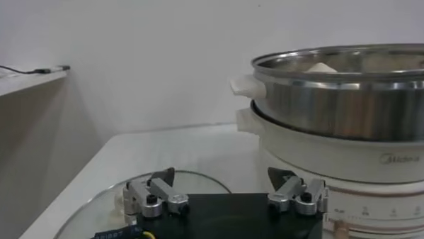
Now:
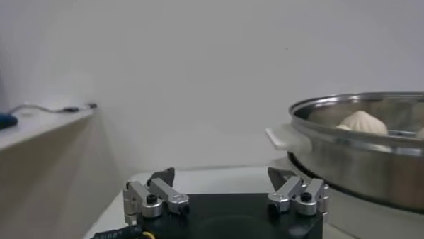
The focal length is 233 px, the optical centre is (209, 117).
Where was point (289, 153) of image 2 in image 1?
[252, 103]
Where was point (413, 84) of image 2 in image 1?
[375, 43]
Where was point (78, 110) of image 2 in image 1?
[50, 71]
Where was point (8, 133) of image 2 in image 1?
out of view
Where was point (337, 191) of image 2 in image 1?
[285, 128]
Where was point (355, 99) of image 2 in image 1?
[315, 54]
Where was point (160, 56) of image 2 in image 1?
[131, 14]
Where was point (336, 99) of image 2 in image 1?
[297, 54]
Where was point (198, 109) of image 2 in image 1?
[172, 69]
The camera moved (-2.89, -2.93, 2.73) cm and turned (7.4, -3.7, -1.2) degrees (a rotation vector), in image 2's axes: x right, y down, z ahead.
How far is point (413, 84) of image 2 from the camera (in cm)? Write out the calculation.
In image 1: (375, 43)
Lens distortion: small
With the camera's turn undone = (375, 43) rotated by (-7.4, 3.7, 1.2) degrees = (394, 76)
Shift in x = 394 − 413 = -19 px
Pixels from centre = 394 − 209 = 185 px
Depth = (focal length × move right − pixels from centre × move ahead) / shift = (233 × (-2.89) − 185 × 2.73) / (-19) = (-673.37 − 505.05) / (-19) = -1178.42 / (-19) = 62.0 cm
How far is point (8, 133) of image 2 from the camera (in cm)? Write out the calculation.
In image 1: out of view, so can't triangulate
Depth ≈ 42.3 cm
